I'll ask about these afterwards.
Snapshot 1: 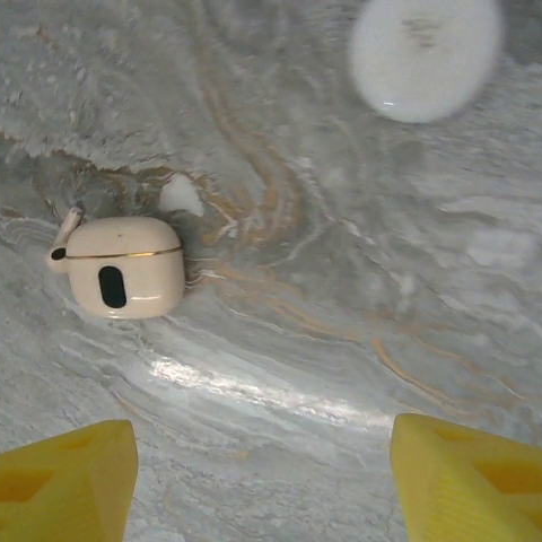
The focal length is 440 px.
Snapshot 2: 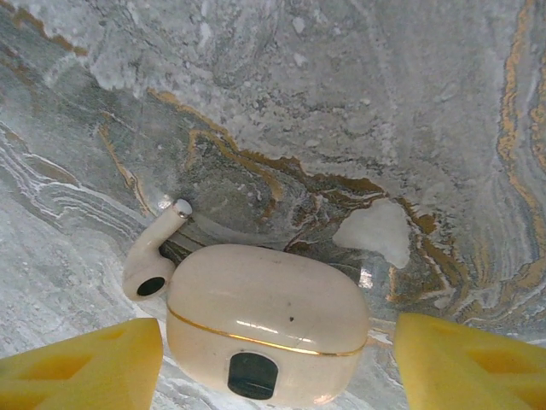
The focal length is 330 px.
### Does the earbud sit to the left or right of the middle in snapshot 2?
left

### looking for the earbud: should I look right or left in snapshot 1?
left

